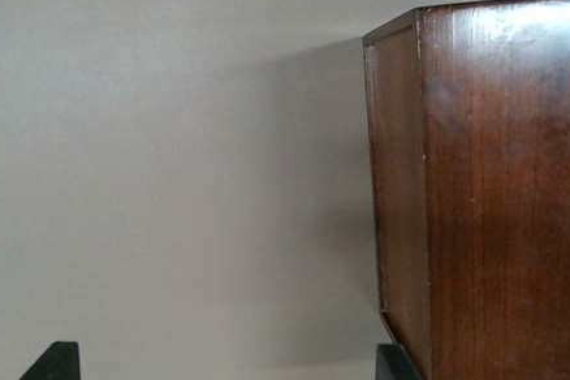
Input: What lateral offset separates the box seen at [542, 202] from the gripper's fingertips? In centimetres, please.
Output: Right 23.4 centimetres.
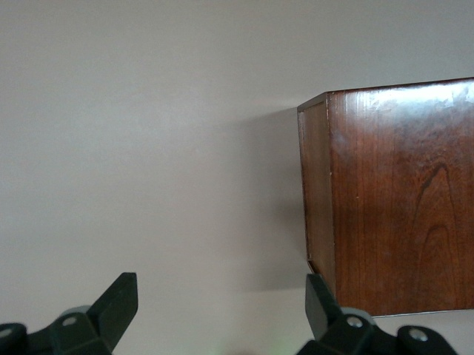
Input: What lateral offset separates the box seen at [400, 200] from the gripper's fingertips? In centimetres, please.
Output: Right 24.0 centimetres.
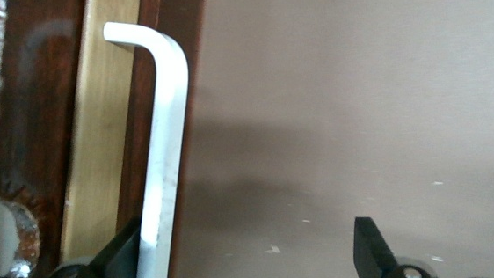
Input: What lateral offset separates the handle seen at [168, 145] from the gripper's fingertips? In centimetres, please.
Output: Left 3.0 centimetres.
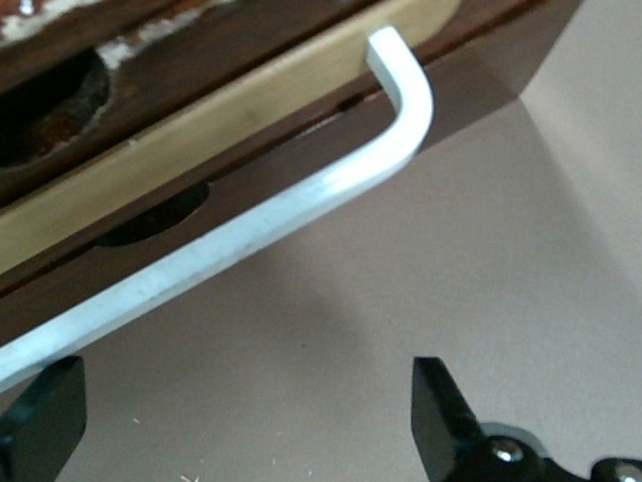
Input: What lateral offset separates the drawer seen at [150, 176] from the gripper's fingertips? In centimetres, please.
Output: Left 2.4 centimetres.
